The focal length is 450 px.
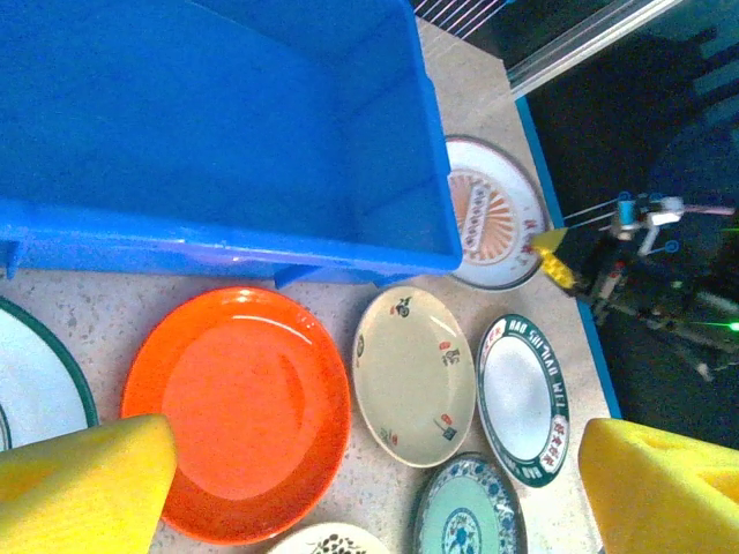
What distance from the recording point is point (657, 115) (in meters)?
0.65

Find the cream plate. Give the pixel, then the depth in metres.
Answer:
(415,374), 0.403 metres

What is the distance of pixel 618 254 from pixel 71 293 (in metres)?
0.44

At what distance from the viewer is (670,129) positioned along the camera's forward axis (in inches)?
24.98

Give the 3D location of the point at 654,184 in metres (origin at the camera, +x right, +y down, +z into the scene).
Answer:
(0.418, -0.135, 0.653)

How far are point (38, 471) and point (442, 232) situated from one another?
0.937ft

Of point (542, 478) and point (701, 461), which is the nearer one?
point (701, 461)

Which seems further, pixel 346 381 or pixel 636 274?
pixel 636 274

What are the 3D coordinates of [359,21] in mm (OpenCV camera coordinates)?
(-8, -215, 376)

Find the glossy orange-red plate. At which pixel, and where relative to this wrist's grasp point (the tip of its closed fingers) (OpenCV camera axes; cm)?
[237, 409], offset (-8.5, 5.0, 19.0)

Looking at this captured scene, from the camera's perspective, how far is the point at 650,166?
2.146ft

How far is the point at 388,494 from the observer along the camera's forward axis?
34.9 cm

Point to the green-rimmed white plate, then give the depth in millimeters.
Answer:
[522, 394], 505 millimeters

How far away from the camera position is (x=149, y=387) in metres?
0.25

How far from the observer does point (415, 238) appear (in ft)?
1.13

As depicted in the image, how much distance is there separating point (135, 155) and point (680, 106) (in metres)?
0.70

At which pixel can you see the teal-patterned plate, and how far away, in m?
(468,513), 0.397 m

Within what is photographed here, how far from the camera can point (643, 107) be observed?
0.66m

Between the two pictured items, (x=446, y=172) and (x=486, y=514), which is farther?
(x=486, y=514)

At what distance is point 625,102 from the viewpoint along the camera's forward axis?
0.67m

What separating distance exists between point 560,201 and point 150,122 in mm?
655
